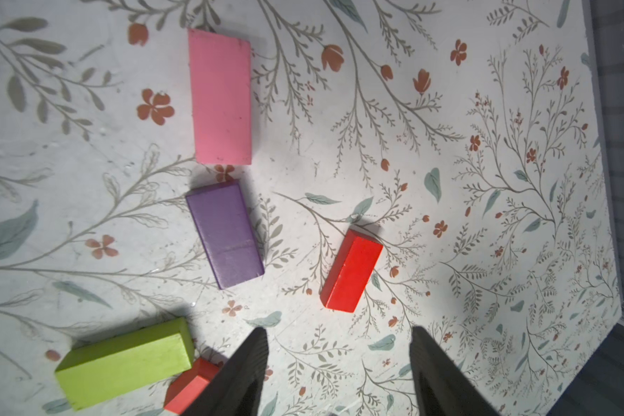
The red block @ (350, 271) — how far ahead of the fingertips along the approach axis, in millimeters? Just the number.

80

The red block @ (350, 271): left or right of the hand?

right

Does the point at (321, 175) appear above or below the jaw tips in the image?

above

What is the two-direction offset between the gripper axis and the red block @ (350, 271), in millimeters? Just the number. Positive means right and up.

(11, -39)

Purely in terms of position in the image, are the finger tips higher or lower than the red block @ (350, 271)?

lower

